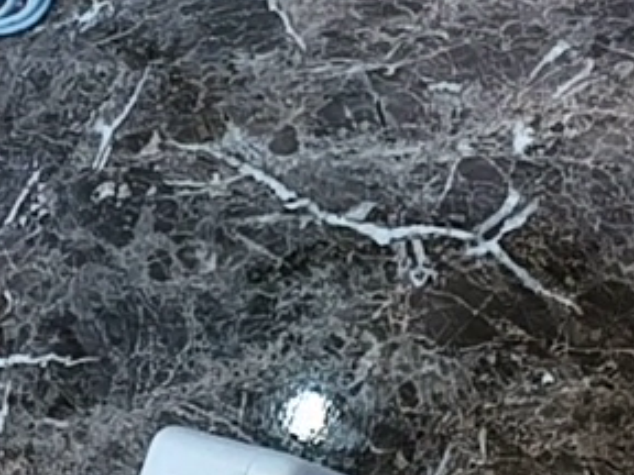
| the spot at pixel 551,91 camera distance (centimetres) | 30.4 |
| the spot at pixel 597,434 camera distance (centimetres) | 23.9 |
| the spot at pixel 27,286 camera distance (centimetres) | 39.6 |
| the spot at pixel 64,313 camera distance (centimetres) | 37.4 |
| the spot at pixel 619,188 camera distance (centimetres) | 27.3 |
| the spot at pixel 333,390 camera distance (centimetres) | 29.1 |
